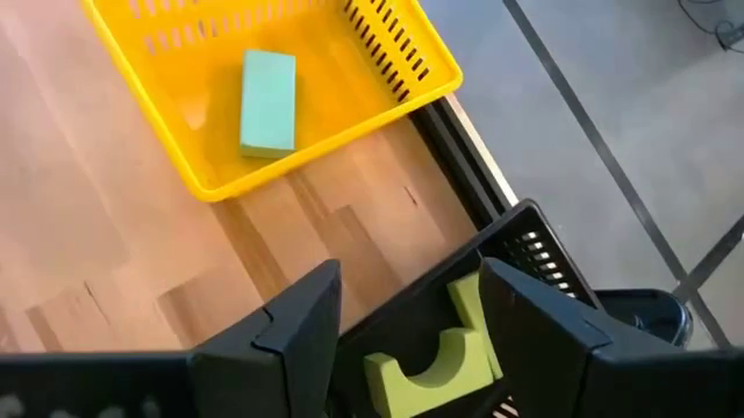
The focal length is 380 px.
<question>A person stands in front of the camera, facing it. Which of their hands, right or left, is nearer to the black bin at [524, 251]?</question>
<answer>left</answer>
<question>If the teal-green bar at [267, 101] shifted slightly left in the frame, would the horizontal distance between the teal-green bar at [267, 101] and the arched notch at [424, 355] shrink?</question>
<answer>no</answer>
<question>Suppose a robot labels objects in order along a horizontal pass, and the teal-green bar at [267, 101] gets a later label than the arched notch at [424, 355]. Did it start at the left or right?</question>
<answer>right</answer>
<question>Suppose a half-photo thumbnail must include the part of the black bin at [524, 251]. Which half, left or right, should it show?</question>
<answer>right</answer>
